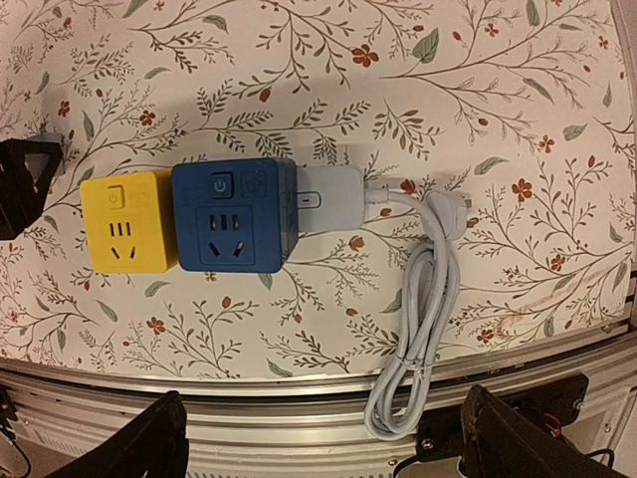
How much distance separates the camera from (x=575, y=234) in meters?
0.244

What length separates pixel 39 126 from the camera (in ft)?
0.821

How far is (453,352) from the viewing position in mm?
273

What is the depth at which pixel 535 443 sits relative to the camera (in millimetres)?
56

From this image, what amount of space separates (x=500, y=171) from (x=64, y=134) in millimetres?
388

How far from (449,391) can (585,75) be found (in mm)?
320

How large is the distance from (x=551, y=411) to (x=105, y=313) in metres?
0.482

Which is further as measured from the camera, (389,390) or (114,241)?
(389,390)

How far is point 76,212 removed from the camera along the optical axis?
26.6 cm

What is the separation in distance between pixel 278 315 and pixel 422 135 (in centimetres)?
18.1

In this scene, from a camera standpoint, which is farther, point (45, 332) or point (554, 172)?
point (45, 332)

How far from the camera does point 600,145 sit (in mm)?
226

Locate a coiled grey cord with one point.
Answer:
(418,328)

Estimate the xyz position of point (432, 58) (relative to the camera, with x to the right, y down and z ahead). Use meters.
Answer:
(0.085, -0.135, 0.224)

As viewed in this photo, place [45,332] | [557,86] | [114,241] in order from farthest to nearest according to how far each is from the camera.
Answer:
[45,332] → [557,86] → [114,241]

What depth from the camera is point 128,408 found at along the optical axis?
30.9 centimetres

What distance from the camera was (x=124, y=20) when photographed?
0.226 metres

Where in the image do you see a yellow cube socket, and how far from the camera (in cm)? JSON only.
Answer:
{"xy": [121, 234], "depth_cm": 17.6}

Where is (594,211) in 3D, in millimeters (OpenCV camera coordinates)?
(249, -23, 239)

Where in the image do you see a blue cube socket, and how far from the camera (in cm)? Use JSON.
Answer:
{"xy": [234, 227], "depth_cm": 17.0}
